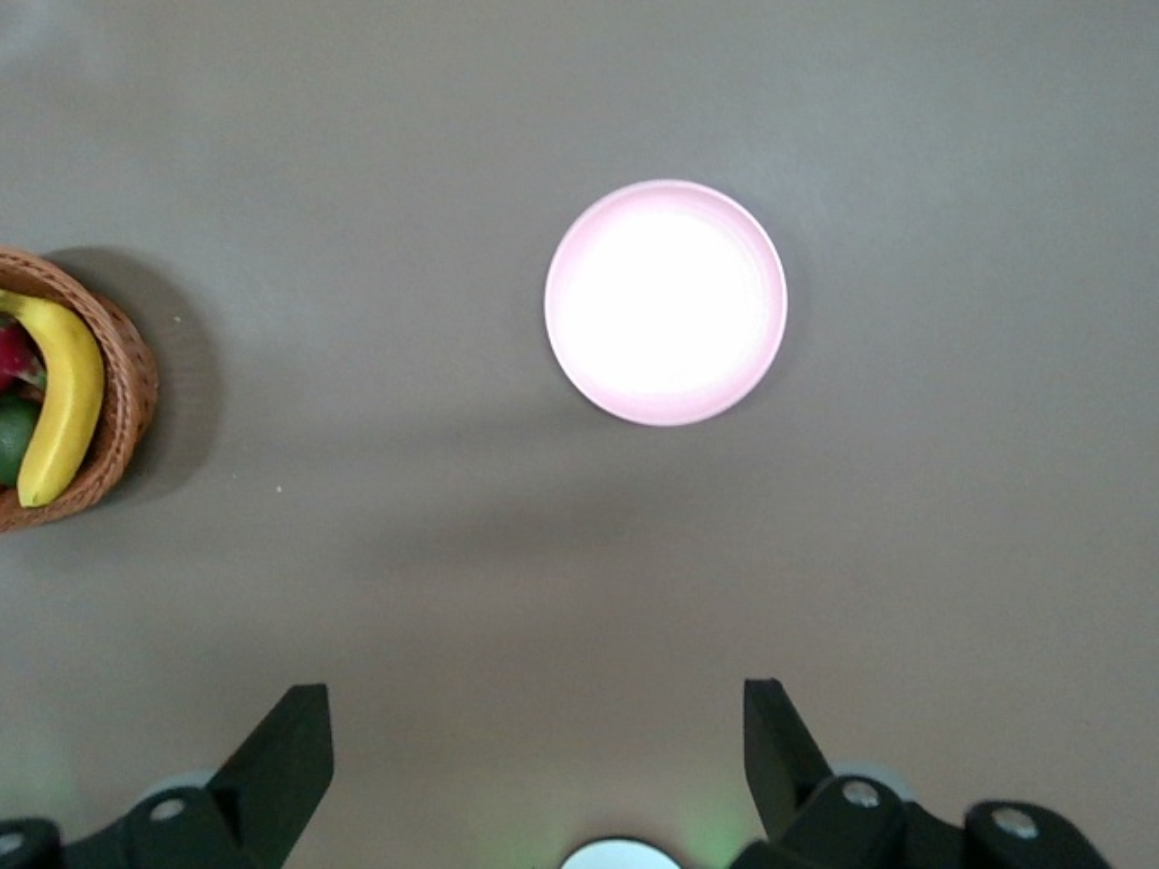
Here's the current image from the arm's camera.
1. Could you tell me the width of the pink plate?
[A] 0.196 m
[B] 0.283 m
[A]
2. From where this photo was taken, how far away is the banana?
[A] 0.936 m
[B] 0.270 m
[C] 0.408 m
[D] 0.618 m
[D]
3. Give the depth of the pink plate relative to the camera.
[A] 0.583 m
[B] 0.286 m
[A]
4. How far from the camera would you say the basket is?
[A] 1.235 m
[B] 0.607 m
[B]
